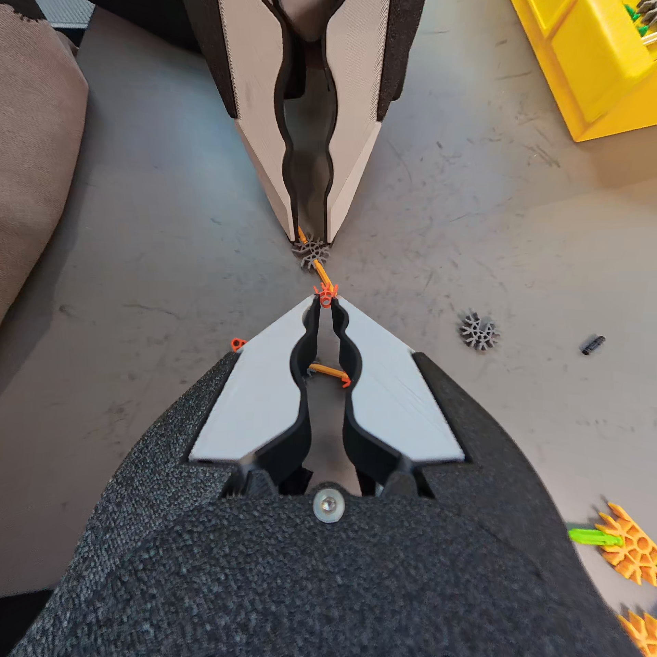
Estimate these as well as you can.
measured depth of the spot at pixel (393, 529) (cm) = 4.9
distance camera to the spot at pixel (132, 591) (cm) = 4.2
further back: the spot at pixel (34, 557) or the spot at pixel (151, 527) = spot at pixel (34, 557)
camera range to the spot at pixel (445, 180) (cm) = 18.3
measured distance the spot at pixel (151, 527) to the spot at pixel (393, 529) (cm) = 4.5
